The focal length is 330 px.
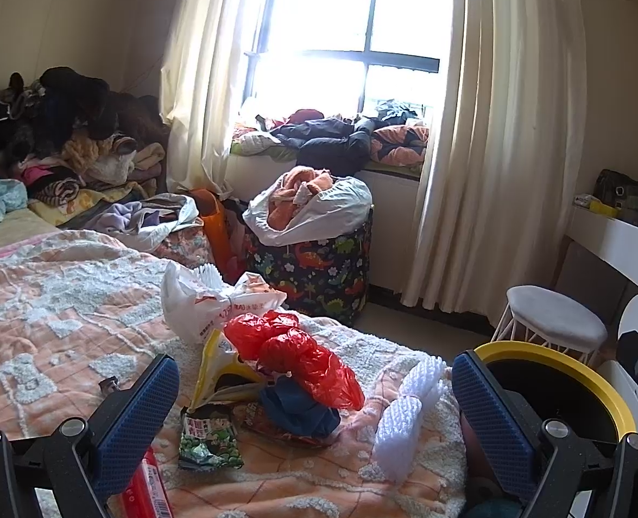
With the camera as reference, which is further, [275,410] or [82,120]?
[82,120]

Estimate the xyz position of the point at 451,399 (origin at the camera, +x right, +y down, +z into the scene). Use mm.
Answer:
(161, 168, 356)

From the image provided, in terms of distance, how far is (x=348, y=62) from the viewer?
2082 millimetres

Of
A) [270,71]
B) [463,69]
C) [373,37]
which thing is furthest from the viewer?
[270,71]

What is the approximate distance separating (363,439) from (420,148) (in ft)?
4.568

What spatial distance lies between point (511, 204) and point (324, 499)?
4.463 feet

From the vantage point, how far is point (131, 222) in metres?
1.226

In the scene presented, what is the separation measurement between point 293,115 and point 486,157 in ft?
3.632

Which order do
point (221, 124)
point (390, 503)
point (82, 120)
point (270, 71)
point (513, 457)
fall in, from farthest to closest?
1. point (270, 71)
2. point (221, 124)
3. point (82, 120)
4. point (390, 503)
5. point (513, 457)

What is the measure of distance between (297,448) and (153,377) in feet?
0.682

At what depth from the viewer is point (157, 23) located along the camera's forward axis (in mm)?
1767

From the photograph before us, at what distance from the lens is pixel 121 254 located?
58.2cm

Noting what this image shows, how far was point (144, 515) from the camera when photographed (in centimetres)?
14.1

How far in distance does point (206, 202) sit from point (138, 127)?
59.7 centimetres

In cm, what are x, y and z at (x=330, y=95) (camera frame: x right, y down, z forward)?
(8.6, -116.8, 219.3)

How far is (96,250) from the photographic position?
56.2 centimetres

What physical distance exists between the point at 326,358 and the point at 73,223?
152.3 centimetres

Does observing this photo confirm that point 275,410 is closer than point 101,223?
Yes

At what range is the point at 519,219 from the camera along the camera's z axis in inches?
47.26

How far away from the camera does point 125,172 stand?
4.654ft

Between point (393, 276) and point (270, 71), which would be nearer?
point (393, 276)

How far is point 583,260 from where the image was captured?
3.774ft

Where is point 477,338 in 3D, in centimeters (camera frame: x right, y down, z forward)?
(74.0, 36.4, 141.0)
